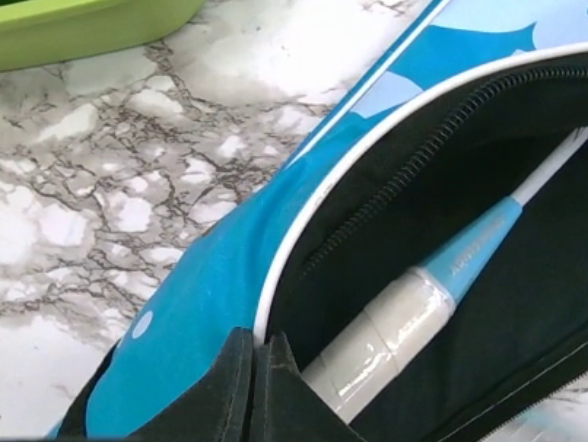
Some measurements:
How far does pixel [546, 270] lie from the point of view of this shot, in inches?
10.7
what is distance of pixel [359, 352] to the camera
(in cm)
18.8
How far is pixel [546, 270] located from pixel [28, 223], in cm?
28.9
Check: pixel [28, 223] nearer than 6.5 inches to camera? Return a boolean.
False
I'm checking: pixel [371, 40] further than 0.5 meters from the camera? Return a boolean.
False
